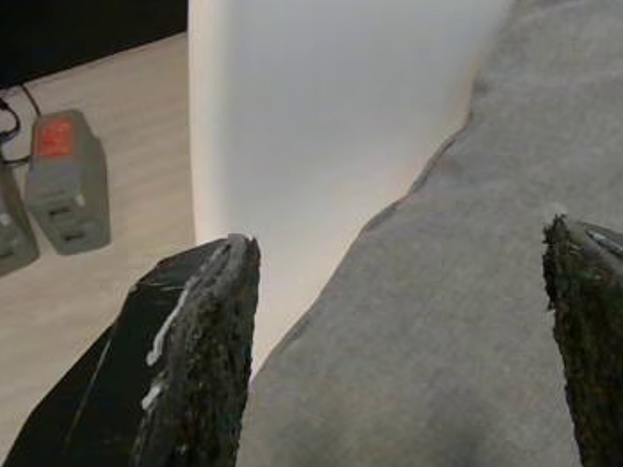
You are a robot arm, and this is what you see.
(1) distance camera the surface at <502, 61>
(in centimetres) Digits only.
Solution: 36.2
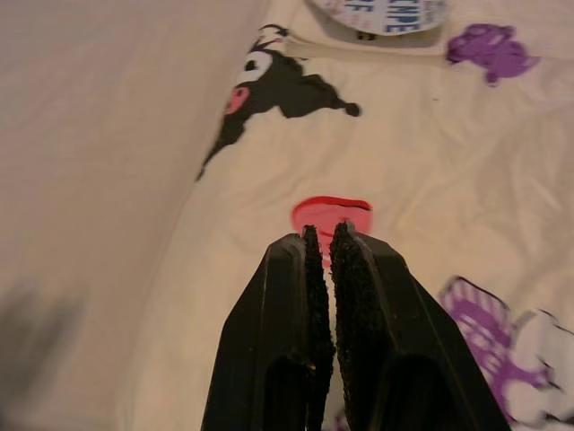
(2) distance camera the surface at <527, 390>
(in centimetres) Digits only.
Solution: 22.0
